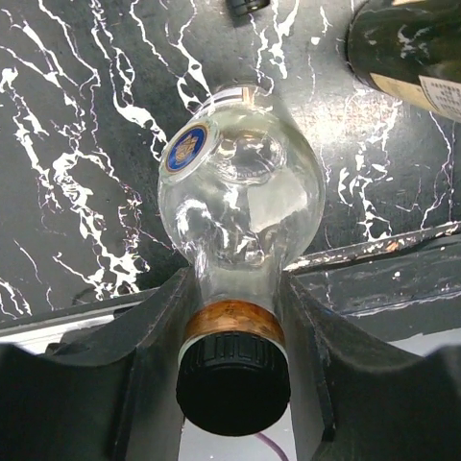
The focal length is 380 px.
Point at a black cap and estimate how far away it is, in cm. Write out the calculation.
Pixel: (232, 384)
Endpoints: (177, 383), (288, 383)
Size in pixels = 288 − 177 = 111 px
Actual size ≈ 2.9 cm
Depth = focal length × actual size / size in pixels = 380 × 2.9 / 111 = 9.9 cm
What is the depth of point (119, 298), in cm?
40.8
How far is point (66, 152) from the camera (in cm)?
33.0
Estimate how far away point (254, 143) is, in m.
0.153
